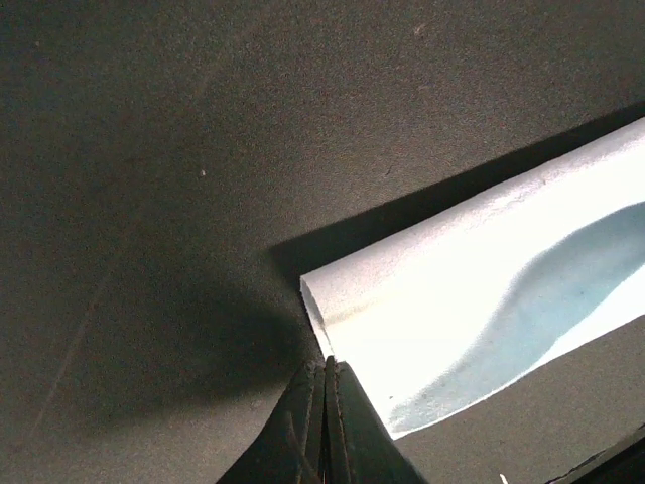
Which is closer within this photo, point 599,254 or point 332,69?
point 332,69

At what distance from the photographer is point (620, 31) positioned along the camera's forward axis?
0.106 m

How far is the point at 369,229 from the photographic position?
102 millimetres

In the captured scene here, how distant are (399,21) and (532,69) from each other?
0.039 m

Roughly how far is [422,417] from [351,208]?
6.7 centimetres

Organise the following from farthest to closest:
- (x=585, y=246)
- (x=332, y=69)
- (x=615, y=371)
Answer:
(x=615, y=371), (x=585, y=246), (x=332, y=69)

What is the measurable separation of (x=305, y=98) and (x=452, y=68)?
3.8 centimetres

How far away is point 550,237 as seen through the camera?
0.361 ft

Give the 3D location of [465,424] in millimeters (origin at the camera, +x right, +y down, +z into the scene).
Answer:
(45, 57, 126)

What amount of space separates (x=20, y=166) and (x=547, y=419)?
0.550 ft

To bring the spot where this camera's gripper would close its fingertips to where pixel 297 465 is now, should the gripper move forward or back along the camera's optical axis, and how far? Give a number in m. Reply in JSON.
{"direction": "back", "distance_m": 0.043}

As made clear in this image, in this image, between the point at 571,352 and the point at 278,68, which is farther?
the point at 571,352

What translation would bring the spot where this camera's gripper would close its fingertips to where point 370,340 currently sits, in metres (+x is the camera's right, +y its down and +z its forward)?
(0.012, -0.008, 0.009)

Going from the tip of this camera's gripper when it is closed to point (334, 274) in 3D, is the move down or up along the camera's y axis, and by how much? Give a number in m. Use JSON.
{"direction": "up", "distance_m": 0.026}

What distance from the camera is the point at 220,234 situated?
93 mm

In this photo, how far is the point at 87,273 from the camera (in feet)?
0.287

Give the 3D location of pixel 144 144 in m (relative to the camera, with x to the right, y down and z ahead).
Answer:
(-0.038, -0.021, 0.084)

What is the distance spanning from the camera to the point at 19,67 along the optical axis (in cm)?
7.6

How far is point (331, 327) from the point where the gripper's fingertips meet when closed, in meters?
0.013

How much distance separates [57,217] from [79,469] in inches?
2.51

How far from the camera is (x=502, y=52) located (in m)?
0.099

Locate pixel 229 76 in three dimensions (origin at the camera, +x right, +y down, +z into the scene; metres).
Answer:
(-0.020, -0.037, 0.085)

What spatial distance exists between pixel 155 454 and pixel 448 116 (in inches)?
4.52

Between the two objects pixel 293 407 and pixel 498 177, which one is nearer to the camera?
pixel 293 407

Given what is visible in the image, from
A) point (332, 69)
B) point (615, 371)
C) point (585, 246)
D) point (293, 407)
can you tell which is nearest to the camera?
point (293, 407)

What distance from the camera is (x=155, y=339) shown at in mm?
95

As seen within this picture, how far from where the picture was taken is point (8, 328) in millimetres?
86
